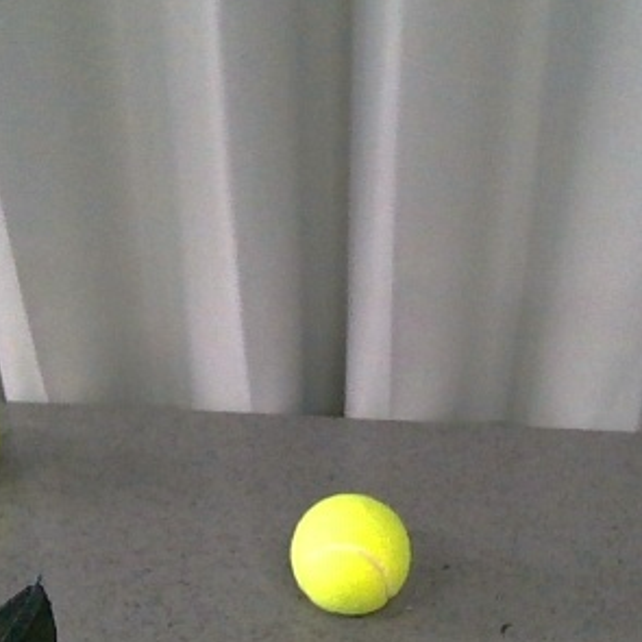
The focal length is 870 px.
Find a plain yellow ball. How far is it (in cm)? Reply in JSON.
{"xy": [349, 551], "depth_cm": 46.4}
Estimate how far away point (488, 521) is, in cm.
57.7
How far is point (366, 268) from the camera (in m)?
0.629
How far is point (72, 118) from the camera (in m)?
0.606
